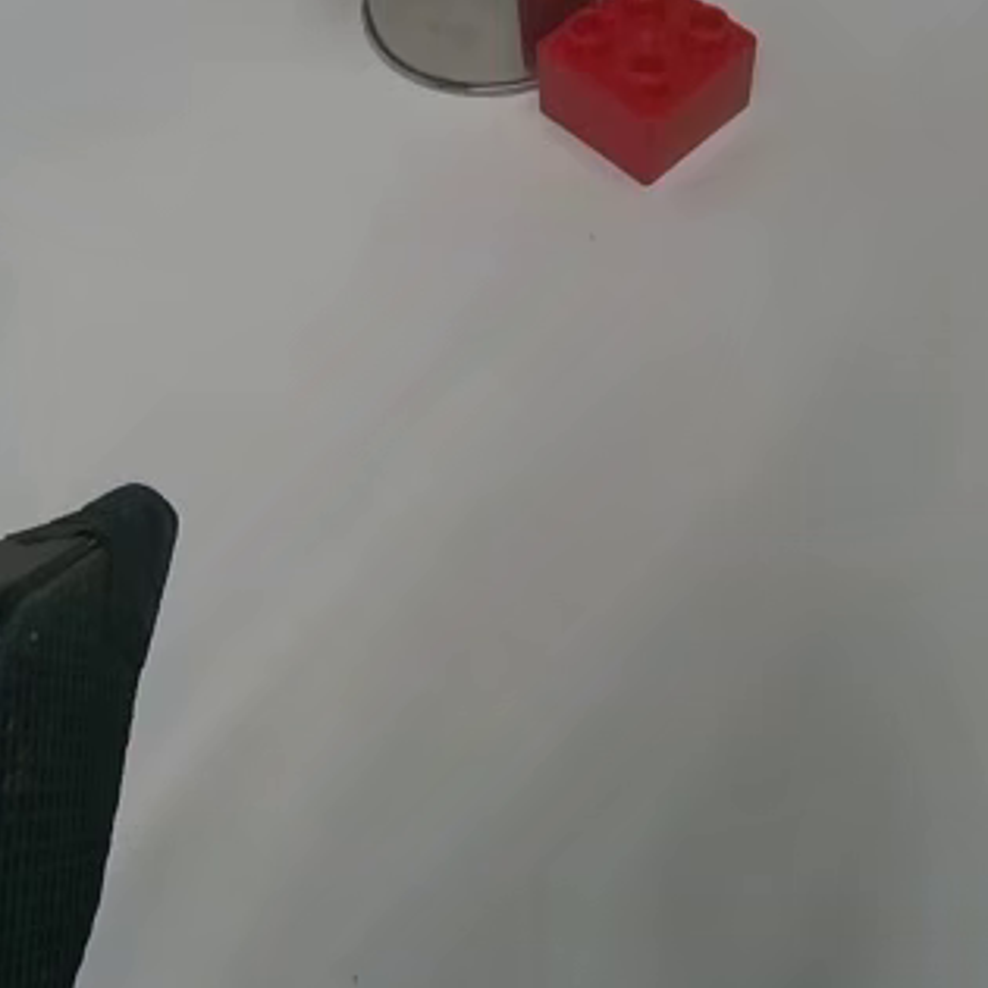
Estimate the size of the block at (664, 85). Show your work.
Real span ≈ 3.7 cm
Opposite edges: (572, 18), (719, 125)
Span in the image = √((719 - 572)² + (125 - 18)²) = 182 px
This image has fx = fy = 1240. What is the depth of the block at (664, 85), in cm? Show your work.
Distance from the camera = focal length · real span / span in the image = 1240 · 3.7 / 182 = 25.2 cm
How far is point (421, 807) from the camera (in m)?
0.192
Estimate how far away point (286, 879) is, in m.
0.187
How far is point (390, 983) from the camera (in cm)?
17.8
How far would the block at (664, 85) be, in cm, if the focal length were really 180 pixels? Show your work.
Distance from the camera = focal length · real span / span in the image = 180 · 3.7 / 182 = 3.7 cm
